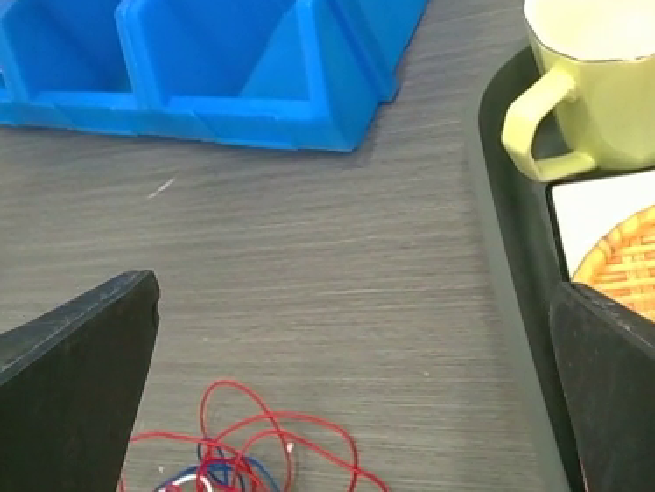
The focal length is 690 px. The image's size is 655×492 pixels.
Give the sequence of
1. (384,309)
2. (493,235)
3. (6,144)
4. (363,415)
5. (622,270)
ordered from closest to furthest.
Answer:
1. (622,270)
2. (493,235)
3. (363,415)
4. (384,309)
5. (6,144)

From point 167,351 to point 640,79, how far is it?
311 millimetres

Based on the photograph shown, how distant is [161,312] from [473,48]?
275 millimetres

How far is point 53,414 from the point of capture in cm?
10.6

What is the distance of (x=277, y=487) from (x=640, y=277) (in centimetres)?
20.8

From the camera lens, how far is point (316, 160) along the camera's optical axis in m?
0.470

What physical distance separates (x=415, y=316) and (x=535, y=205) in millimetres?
88

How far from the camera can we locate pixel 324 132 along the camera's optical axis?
416mm

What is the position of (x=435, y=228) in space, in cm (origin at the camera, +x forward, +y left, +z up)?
(39.9, -6.3, 1.0)

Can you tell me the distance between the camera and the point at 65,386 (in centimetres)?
10.9

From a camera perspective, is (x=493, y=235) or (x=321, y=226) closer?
(x=493, y=235)

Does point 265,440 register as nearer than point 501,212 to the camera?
No

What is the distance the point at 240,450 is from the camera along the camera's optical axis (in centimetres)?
37.8

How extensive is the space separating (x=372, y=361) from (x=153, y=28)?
26.6cm

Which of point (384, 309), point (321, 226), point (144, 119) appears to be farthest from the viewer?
point (144, 119)

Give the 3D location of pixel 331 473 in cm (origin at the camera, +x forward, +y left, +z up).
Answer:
(34.9, -0.3, -11.4)

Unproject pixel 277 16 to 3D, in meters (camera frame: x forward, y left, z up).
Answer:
(0.560, 0.041, 0.189)

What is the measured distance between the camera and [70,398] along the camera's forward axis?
112 millimetres

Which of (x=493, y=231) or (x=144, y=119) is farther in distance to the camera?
(x=144, y=119)

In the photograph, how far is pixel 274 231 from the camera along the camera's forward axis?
1.480ft

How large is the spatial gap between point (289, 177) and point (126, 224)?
0.134 meters

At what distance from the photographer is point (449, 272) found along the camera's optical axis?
14.97 inches

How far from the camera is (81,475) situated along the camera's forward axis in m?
0.117
